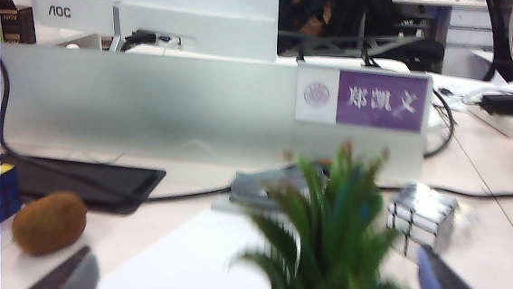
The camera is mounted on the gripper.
Is the separation between the kiwi at 51,222 and the tool tip below 100cm?
1: Yes
2: No
1
